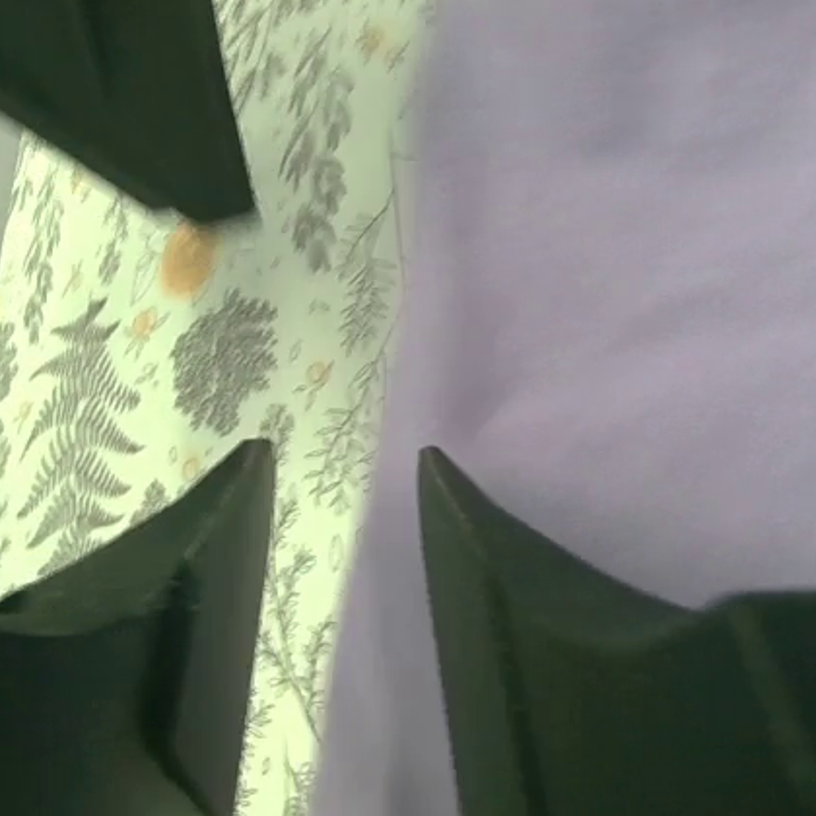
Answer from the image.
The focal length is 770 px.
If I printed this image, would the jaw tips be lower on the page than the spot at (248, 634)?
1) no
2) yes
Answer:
1
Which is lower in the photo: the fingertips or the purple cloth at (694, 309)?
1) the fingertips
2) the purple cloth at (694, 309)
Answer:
1
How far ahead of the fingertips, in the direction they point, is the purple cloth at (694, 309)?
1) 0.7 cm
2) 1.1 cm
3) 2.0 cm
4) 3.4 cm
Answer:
4
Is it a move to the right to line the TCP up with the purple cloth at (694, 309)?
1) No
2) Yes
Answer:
2
